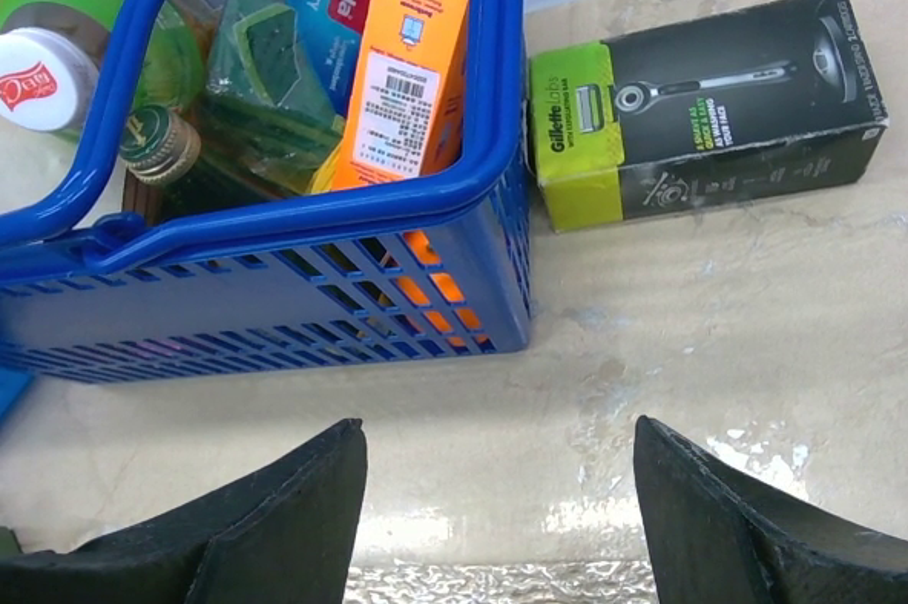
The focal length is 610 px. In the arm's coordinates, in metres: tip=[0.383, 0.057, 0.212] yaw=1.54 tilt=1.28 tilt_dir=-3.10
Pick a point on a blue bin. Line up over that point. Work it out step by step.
Blue bin: at (292, 284)
Where the gripper would land: (592, 528)
Error right in the image: about -0.098 m
Error up in the image: about 0.080 m
Image right, in the arm's axes = (cos(yaw), sin(yaw)) = (cos(1.54), sin(1.54)) = (0.031, 1.000)
Image up, in the arm's axes = (-sin(yaw), cos(yaw)) = (-1.000, 0.031)
Move = error right * image right + error up * image up = -0.098 * (0.031, 1.000) + 0.080 * (-1.000, 0.031) = (-0.083, -0.096) m
Target = tip + move = (0.383, 0.057) + (-0.083, -0.096) = (0.300, -0.039) m
Distance to move = sqrt((-0.083)^2 + (-0.096)^2) = 0.127 m
Lined up already (within 0.02 m)? 0.127 >= 0.02, so no
